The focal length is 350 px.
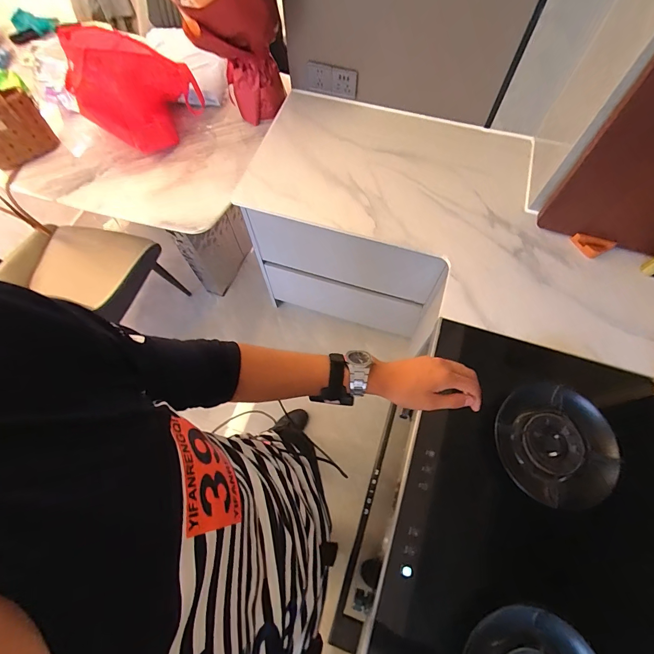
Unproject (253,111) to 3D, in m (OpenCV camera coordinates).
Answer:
(-0.265, -0.771, 1.249)

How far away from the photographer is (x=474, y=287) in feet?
3.298

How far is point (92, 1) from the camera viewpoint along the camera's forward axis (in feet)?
4.885

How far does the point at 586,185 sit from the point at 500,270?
0.280 metres

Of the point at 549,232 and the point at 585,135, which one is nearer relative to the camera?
the point at 585,135

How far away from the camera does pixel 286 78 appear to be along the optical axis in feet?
4.621

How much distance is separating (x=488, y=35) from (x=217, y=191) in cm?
93.4

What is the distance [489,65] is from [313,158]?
2.021 feet

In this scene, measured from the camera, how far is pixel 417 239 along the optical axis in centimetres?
105.9

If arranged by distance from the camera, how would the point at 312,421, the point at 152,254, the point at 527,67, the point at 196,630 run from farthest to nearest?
1. the point at 312,421
2. the point at 152,254
3. the point at 527,67
4. the point at 196,630

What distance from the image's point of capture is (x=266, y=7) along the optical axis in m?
0.931

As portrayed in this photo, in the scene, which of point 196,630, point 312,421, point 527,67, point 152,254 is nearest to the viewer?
point 196,630

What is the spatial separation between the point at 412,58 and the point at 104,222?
6.042ft

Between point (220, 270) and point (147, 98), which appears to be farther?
point (220, 270)

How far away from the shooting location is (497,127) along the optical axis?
119.2cm

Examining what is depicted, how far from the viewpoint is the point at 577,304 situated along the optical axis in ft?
3.134

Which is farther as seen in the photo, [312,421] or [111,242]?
[312,421]

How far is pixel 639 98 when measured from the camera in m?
0.700

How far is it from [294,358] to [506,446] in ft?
1.848

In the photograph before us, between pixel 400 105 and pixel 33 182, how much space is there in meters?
1.218

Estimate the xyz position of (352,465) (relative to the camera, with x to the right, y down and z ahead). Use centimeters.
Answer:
(12.9, 70.8, 178.2)

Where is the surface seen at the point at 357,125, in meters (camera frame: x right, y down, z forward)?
(0.108, -0.713, 1.234)

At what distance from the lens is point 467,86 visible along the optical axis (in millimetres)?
1149
